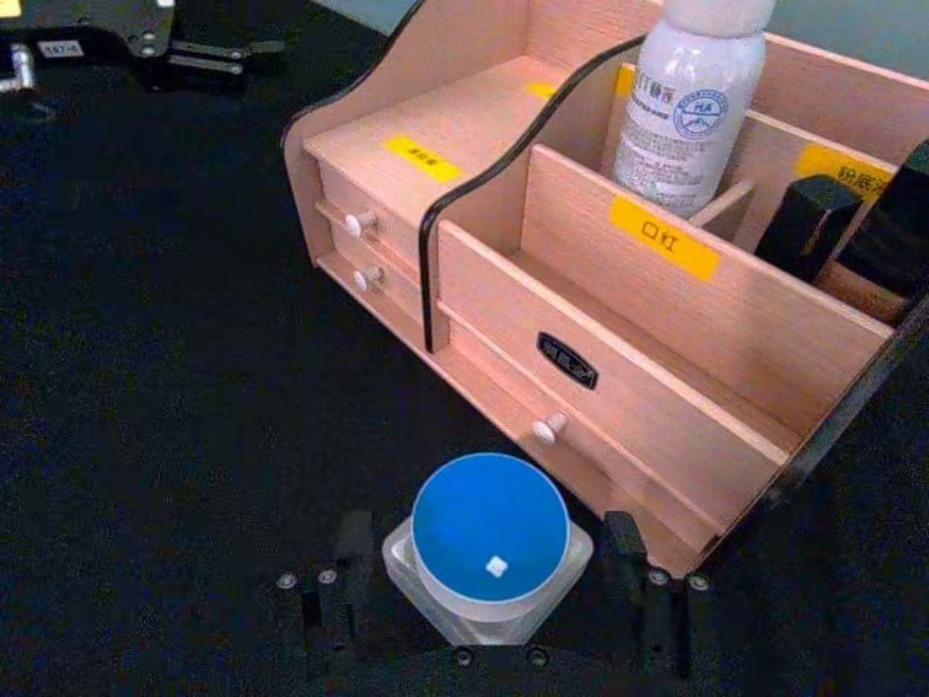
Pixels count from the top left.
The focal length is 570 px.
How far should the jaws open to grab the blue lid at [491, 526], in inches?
2.0
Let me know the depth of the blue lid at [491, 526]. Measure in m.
0.192
